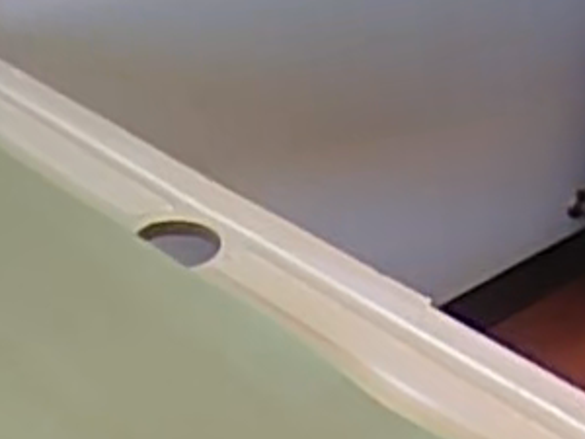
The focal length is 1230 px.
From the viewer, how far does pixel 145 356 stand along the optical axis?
0.669 m

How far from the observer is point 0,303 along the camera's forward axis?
69.6cm

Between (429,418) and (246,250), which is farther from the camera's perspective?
(246,250)

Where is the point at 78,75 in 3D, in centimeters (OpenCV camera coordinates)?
(-23.1, -15.6, 131.2)

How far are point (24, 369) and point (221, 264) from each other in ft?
0.531

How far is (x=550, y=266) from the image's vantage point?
2031 millimetres

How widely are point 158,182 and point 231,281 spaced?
12.8 centimetres

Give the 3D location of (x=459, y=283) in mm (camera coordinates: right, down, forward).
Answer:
(264, 103, 1990)

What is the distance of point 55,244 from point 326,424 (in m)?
0.219

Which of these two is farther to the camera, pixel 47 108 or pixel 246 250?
pixel 47 108

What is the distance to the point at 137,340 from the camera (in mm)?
681

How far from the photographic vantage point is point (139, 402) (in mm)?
634

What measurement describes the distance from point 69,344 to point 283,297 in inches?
5.41

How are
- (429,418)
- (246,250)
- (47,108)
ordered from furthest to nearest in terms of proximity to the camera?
1. (47,108)
2. (246,250)
3. (429,418)

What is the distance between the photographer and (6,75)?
0.993m

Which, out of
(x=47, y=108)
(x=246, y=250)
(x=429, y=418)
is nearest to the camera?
(x=429, y=418)

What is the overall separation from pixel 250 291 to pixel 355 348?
0.080 metres

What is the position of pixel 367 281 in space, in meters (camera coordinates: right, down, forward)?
(0.045, 0.038, 0.753)

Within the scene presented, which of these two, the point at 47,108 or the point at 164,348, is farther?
the point at 47,108

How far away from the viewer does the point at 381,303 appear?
2.406ft

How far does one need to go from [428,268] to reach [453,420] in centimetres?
130.0

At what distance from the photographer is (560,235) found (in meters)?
1.993

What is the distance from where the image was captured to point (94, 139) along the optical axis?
894 mm
